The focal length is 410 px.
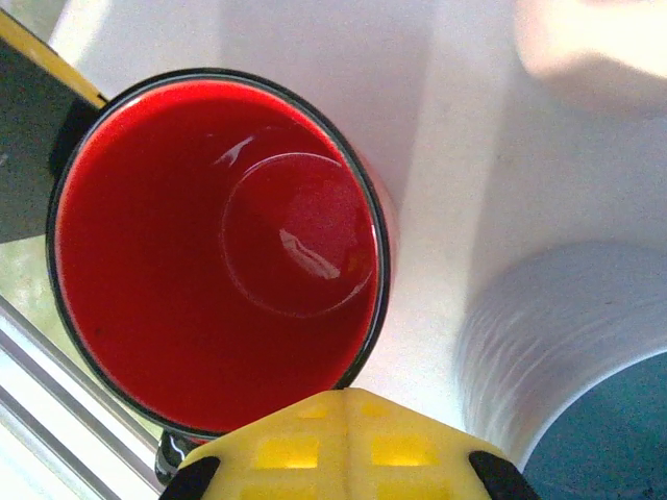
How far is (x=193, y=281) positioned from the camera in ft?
0.493

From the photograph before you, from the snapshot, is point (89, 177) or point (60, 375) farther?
point (60, 375)

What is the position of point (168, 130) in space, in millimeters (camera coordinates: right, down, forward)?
(-46, -33, 111)

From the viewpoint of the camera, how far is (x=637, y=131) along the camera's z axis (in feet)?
0.474

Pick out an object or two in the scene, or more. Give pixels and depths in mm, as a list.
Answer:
- red cup (219, 250): 172 mm

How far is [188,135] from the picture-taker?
119 millimetres

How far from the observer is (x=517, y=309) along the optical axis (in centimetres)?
12.7

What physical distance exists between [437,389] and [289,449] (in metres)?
0.116

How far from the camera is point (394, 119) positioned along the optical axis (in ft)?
0.536

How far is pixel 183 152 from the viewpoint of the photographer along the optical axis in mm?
125

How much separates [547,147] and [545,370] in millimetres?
95

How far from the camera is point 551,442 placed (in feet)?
0.522

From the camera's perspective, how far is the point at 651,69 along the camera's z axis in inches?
2.89

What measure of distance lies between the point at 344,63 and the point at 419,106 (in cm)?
3.6

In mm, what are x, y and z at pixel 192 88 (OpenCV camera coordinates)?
(-33, -38, 94)

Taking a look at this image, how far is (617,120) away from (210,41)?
0.545ft

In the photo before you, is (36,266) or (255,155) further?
(36,266)

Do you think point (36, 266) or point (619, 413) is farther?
point (36, 266)
